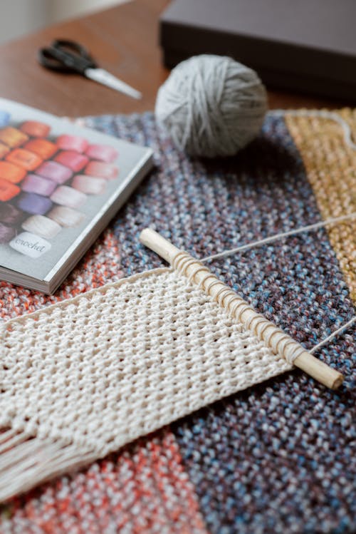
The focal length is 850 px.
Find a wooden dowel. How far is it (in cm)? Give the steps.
Position in the image: (242, 311)
Endpoints: (142, 231), (337, 386)
Span in the image = sqrt((337 - 142)**2 + (386 - 231)**2) = 249 px
Actual span ~ 19.4 cm
Depth = focal length * actual span / span in the image = 850 * 19.4 / 249 = 66.2 cm
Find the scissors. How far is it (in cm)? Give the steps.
Position in the image: (80, 65)
Endpoints: (40, 48), (141, 94)
Span in the image = sqrt((141 - 40)**2 + (94 - 48)**2) = 111 px
Actual span ~ 11.5 cm
Depth = focal length * actual span / span in the image = 850 * 11.5 / 111 = 88.1 cm
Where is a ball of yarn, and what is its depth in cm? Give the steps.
Position in the image: (212, 106)
Endpoints: (155, 106), (266, 105)
Span in the image = sqrt((266 - 155)**2 + (106 - 105)**2) = 111 px
Actual span ~ 9.9 cm
Depth = focal length * actual span / span in the image = 850 * 9.9 / 111 = 75.8 cm
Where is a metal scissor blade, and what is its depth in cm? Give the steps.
Position in the image: (112, 82)
Endpoints: (85, 69), (141, 96)
Span in the image = sqrt((141 - 85)**2 + (96 - 69)**2) = 62 px
Actual span ~ 6.4 cm
Depth = focal length * actual span / span in the image = 850 * 6.4 / 62 = 87.7 cm
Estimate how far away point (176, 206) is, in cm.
75.4
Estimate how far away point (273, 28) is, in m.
0.852
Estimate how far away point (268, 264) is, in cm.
71.1
